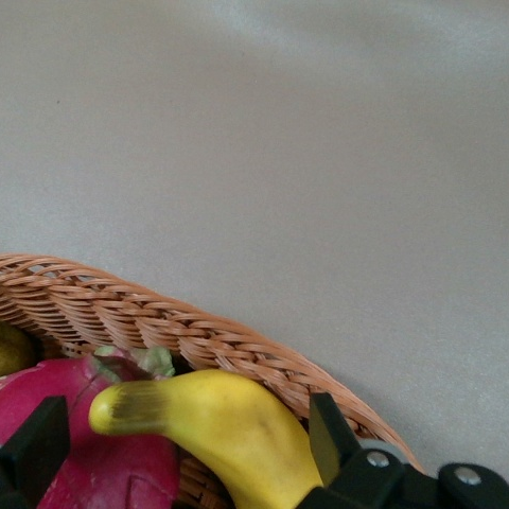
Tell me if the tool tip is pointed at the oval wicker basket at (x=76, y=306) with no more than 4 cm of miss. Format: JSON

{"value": false}

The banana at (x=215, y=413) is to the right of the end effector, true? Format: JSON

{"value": true}

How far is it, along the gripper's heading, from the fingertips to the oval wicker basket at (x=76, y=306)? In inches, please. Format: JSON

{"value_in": 2.1}

